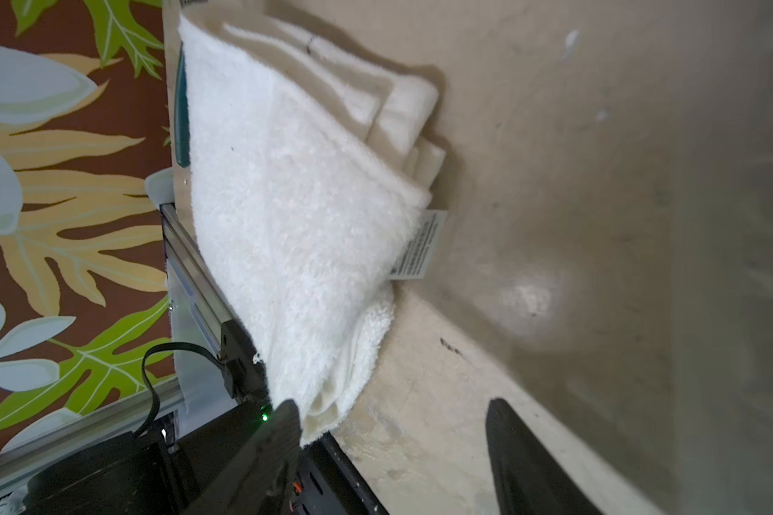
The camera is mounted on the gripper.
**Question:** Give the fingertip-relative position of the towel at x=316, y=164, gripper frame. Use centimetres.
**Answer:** Left by 2.9 cm / up by 6.1 cm / forward by 5.1 cm.

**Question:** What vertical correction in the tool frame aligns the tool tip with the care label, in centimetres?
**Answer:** Up by 2.6 cm.

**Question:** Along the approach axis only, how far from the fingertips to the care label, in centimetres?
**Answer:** 4.2 cm.

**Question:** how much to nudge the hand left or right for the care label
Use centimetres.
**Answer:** Right by 0.8 cm.

